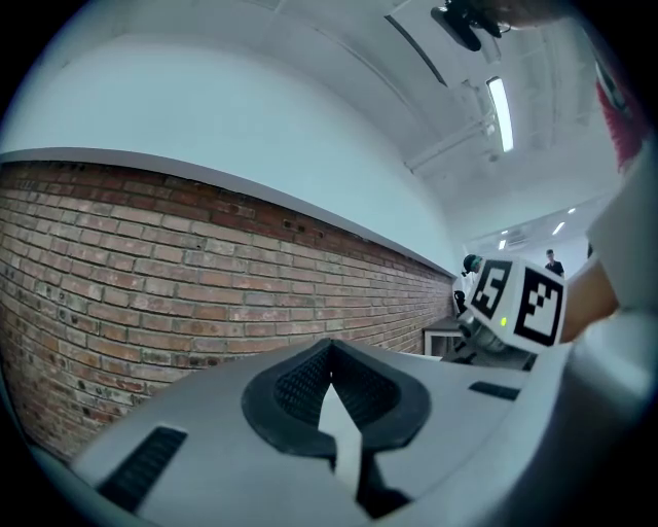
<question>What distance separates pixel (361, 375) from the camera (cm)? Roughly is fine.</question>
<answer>Approx. 7 cm</answer>
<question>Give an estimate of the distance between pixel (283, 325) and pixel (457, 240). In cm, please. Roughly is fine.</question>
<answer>Approx. 366 cm</answer>
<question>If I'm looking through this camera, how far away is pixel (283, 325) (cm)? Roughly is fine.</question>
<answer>Approx. 62 cm</answer>
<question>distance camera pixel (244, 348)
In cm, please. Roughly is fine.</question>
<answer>Approx. 50 cm</answer>
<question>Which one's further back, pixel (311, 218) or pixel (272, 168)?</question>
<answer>Pixel (311, 218)</answer>
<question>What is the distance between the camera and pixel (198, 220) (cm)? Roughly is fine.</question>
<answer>Approx. 49 cm</answer>
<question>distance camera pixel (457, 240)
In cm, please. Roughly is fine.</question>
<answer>Approx. 273 cm</answer>
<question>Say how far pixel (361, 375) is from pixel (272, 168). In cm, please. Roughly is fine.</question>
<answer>Approx. 75 cm</answer>
